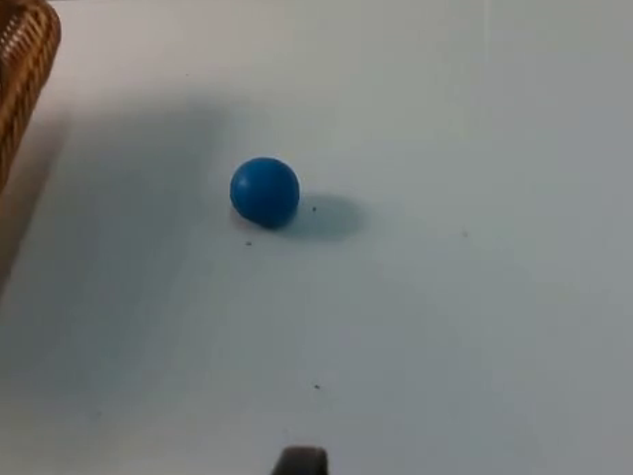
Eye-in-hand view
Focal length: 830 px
From the viewpoint of this shot, is the spot at pixel (237, 104) under 30 centimetres away? Answer: no
From the viewpoint of this shot, is the spot at pixel (15, 126) under 100 centimetres away? Answer: yes
From the viewpoint of this shot, is the ball near (264, 190) under 110 centimetres away? Answer: yes
From the viewpoint of this shot, is the spot at pixel (327, 284) under 100 centimetres away? Answer: yes
From the viewpoint of this shot, is the spot at pixel (475, 293) under 93 centimetres away? Answer: yes
From the viewpoint of this shot, is the spot at pixel (231, 44) under 40 centimetres away? Answer: no
Please identify which of the spot at pixel (122, 7) and the spot at pixel (245, 279) is nearest the camera. Reply in plain English. Answer: It looks like the spot at pixel (245, 279) is nearer.
How far does the spot at pixel (237, 104) sit from the ball near (264, 190)? Reply in plain English. Answer: Somewhere around 14.4 centimetres.
